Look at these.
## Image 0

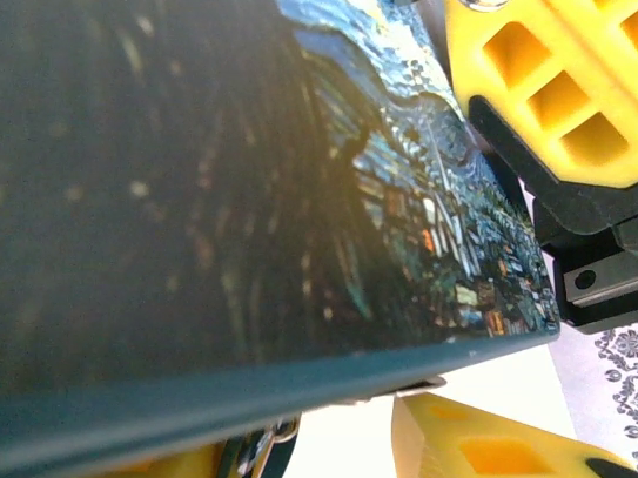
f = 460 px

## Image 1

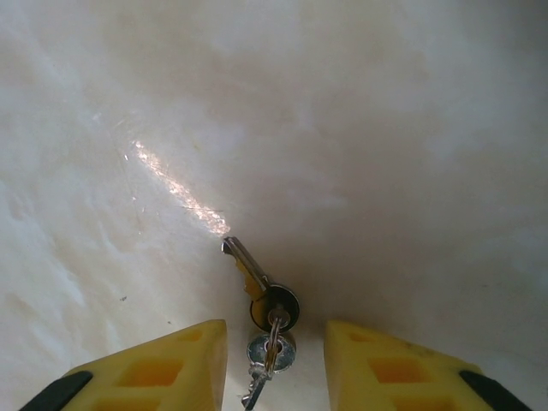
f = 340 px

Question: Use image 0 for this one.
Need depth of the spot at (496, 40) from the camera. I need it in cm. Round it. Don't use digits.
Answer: nine centimetres

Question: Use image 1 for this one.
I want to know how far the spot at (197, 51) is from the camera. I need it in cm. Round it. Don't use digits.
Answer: eight centimetres

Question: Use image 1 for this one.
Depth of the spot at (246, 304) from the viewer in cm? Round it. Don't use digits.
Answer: ten centimetres

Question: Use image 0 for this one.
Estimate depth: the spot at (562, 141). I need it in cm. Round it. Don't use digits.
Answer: nine centimetres

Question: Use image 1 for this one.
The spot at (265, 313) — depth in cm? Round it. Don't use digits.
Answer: nine centimetres

